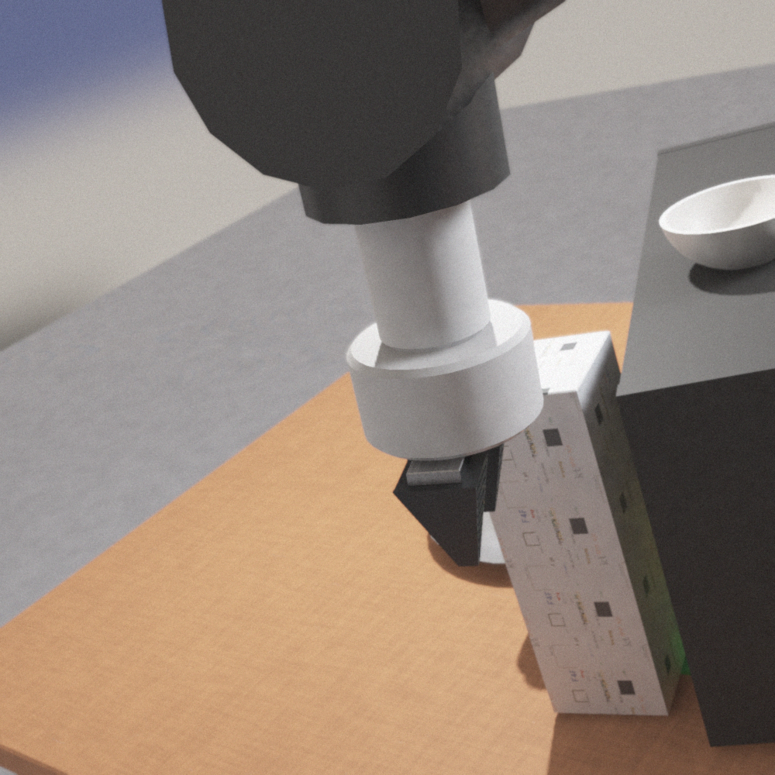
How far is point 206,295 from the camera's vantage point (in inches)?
191.09

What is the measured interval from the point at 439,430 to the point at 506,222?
406.0cm

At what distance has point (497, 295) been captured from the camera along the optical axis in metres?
3.728

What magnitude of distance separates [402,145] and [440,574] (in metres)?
0.544

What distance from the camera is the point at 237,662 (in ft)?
2.828

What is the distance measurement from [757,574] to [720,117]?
4592 mm

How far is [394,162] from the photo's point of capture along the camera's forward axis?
1.277ft

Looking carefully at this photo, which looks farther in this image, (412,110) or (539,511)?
(539,511)

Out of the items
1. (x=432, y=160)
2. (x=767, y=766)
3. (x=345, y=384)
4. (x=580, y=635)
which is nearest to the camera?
(x=432, y=160)

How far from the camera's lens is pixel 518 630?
789 millimetres

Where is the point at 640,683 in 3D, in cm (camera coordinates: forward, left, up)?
(66.3, -14.1, -16.5)

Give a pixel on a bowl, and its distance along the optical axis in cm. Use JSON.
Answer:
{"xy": [722, 215], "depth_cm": 69.5}

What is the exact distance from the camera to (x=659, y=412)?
557 mm

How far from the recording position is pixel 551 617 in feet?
2.183

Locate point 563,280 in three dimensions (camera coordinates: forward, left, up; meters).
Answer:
(3.666, -0.540, 0.330)

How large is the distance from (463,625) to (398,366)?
0.403 meters

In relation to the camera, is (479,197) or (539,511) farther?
(479,197)

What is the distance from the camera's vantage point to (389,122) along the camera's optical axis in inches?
15.09
